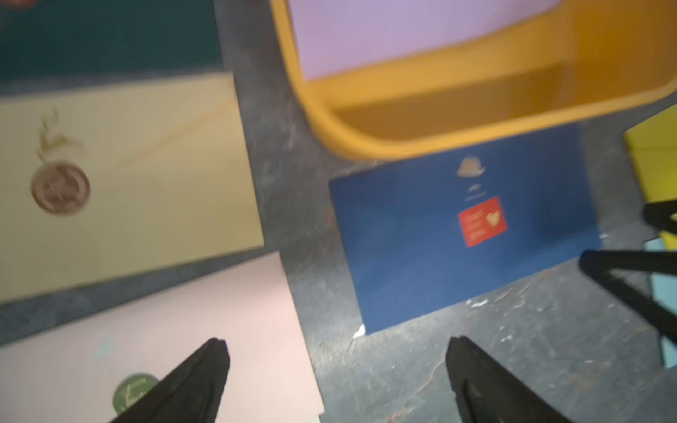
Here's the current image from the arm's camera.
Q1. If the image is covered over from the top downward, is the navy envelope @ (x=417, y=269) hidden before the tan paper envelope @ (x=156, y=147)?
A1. no

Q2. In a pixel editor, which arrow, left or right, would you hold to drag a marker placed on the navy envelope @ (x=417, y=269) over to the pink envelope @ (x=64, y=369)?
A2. left

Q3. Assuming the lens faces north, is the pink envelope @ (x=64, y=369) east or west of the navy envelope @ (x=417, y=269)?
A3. west

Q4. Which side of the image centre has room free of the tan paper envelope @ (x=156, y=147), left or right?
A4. right

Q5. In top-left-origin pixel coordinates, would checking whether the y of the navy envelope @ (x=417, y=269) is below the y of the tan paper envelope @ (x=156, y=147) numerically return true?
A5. no

